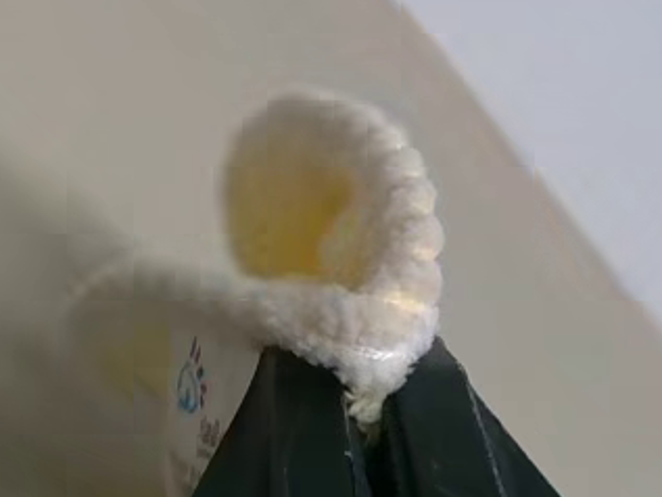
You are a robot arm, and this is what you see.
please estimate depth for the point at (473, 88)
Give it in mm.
around 731 millimetres
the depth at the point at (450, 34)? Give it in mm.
around 702 millimetres
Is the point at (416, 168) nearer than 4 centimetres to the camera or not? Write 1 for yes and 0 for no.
0
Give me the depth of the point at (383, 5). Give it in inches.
around 25.6 inches
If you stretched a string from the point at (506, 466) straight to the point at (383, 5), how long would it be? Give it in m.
around 0.618 metres
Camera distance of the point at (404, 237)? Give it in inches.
around 3.5 inches
